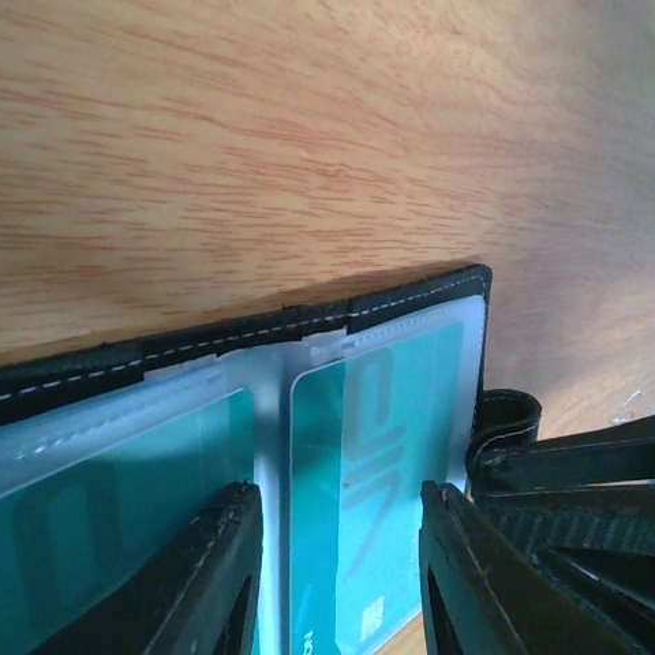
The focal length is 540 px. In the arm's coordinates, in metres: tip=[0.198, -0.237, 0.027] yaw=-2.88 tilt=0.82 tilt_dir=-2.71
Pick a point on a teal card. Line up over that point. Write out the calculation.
Teal card: at (373, 416)
Spot straight below the gripper: (299, 486)
Gap right in the image ~ 0.020 m
Gap up in the image ~ 0.007 m
Image right, in the arm's axes = (cos(yaw), sin(yaw)) = (cos(-2.88), sin(-2.88)) = (-0.966, -0.259)
Image up, in the arm's axes = (-sin(yaw), cos(yaw)) = (0.259, -0.966)
Move = gap right * image right + gap up * image up = 0.020 * (-0.966, -0.259) + 0.007 * (0.259, -0.966) = (-0.018, -0.012) m
New position = tip + move = (0.198, -0.237) + (-0.018, -0.012) = (0.180, -0.249) m
Length of the move = sqrt((-0.018)**2 + (-0.012)**2) = 0.022 m
Already lined up (within 0.02 m)? 0.022 >= 0.02, so no
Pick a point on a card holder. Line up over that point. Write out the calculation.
Card holder: at (55, 470)
Spot straight below the gripper: (299, 486)
Gap right in the image ~ -0.040 m
Gap up in the image ~ 0.021 m
Image right, in the arm's axes = (cos(yaw), sin(yaw)) = (cos(-2.88), sin(-2.88)) = (-0.966, -0.259)
Image up, in the arm's axes = (-sin(yaw), cos(yaw)) = (0.259, -0.966)
Move = gap right * image right + gap up * image up = -0.040 * (-0.966, -0.259) + 0.021 * (0.259, -0.966) = (0.044, -0.010) m
New position = tip + move = (0.198, -0.237) + (0.044, -0.010) = (0.242, -0.247) m
Length of the move = sqrt(0.044**2 + (-0.010)**2) = 0.045 m
Already lined up (within 0.02 m)? 0.045 >= 0.02, so no
